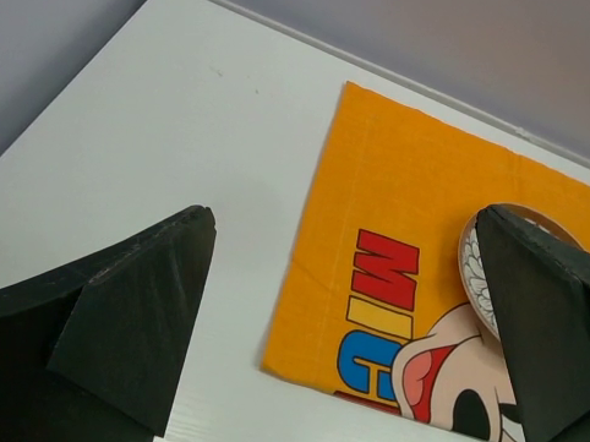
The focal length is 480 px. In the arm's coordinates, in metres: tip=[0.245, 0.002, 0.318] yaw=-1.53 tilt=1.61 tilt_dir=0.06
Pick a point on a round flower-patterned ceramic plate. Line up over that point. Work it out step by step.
Round flower-patterned ceramic plate: pixel (471, 268)
Going straight down, the gripper lands at: (207, 431)
Gap right in the picture ≈ 0.259 m
Gap up in the picture ≈ 0.186 m
Picture right, in the arm's axes = (cos(yaw), sin(yaw)) = (cos(-1.53), sin(-1.53)) = (0.041, -0.999)
Picture up, in the arm's axes = (-sin(yaw), cos(yaw)) = (0.999, 0.041)
Move = gap right × picture right + gap up × picture up = 0.259 × (0.041, -0.999) + 0.186 × (0.999, 0.041) = (0.196, -0.251) m
Target = tip + move = (0.245, 0.002) + (0.196, -0.251) = (0.441, -0.249) m
Distance to move = √(0.196² + (-0.251)²) = 0.318 m
Lined up before moving (within 0.02 m)? 0.318 ≥ 0.02, so no
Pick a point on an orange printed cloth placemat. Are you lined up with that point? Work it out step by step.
Orange printed cloth placemat: pixel (376, 327)
Going straight down, the gripper lands at: (207, 431)
Gap right in the picture ≈ 0.142 m
Gap up in the picture ≈ 0.103 m
Picture right, in the arm's axes = (cos(yaw), sin(yaw)) = (cos(-1.53), sin(-1.53)) = (0.041, -0.999)
Picture up, in the arm's axes = (-sin(yaw), cos(yaw)) = (0.999, 0.041)
Move = gap right × picture right + gap up × picture up = 0.142 × (0.041, -0.999) + 0.103 × (0.999, 0.041) = (0.109, -0.138) m
Target = tip + move = (0.245, 0.002) + (0.109, -0.138) = (0.354, -0.136) m
Distance to move = √(0.109² + (-0.138)²) = 0.176 m
Lined up (within 0.02 m)? 0.176 ≥ 0.02, so no
